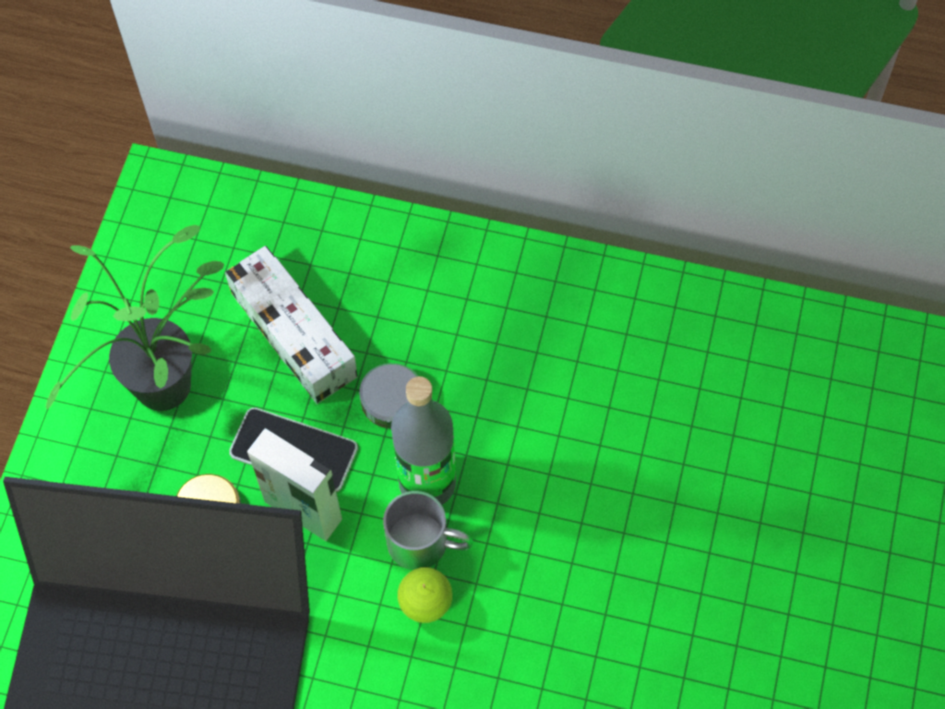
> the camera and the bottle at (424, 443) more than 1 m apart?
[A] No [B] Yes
B
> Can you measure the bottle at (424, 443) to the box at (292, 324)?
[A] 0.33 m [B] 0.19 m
A
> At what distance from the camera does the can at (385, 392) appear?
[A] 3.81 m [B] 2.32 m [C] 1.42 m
B
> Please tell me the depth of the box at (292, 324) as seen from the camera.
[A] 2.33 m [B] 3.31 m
A
